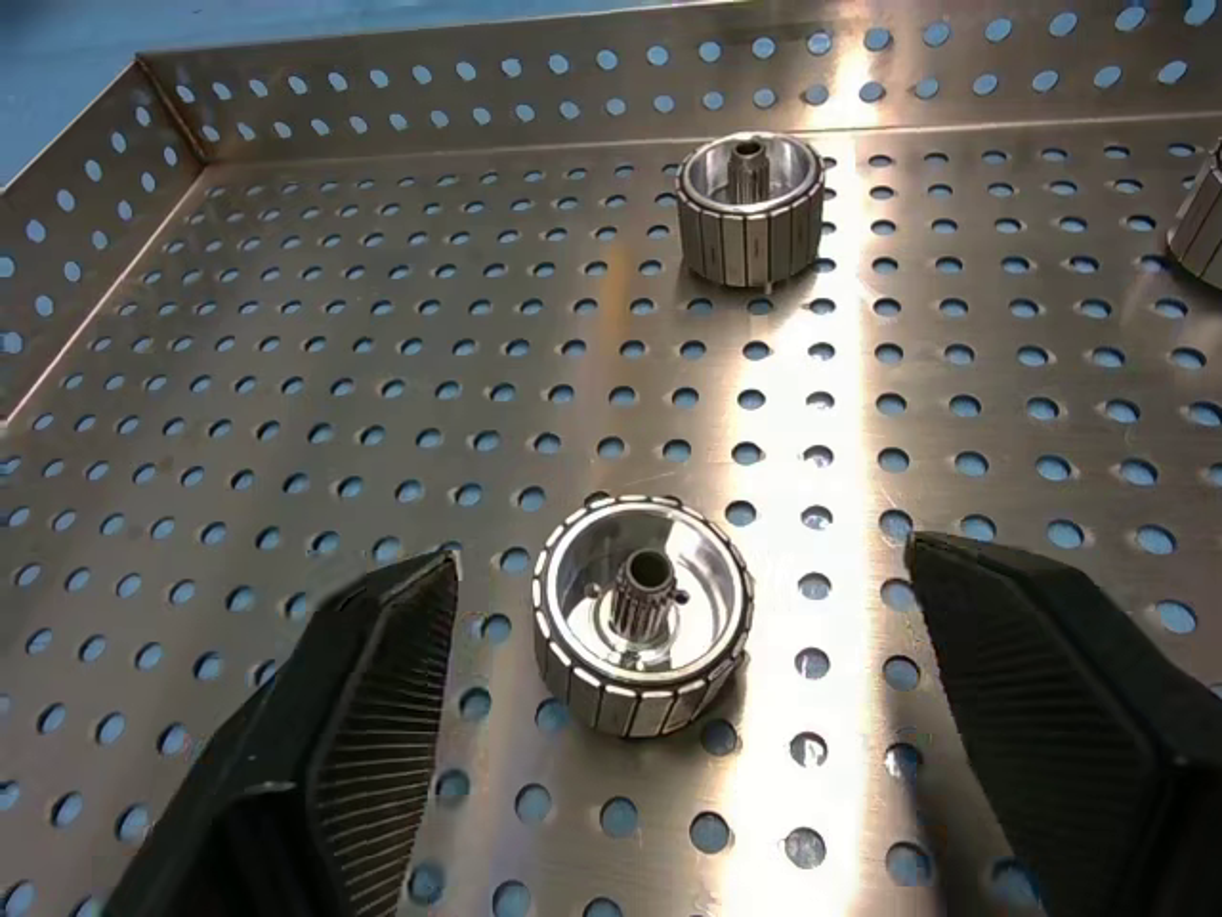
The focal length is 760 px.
### What's the metal roller at pixel x=749, y=186's width, in metres?
0.034 meters

